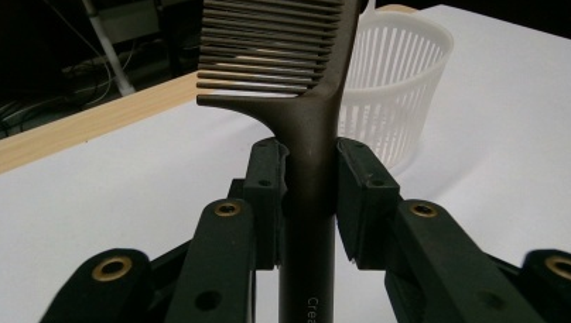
Report the depth value at the point at (x=6, y=274). [m] Just the number. 0.211
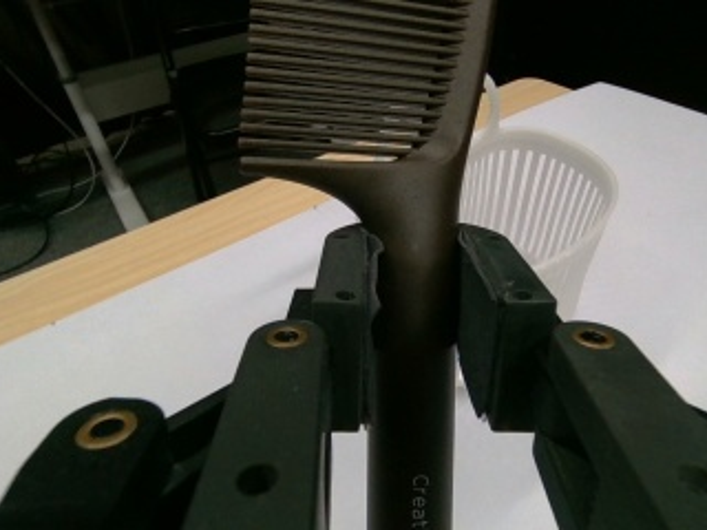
Report the depth value at the point at (x=87, y=109). [m] Just the number. 1.415
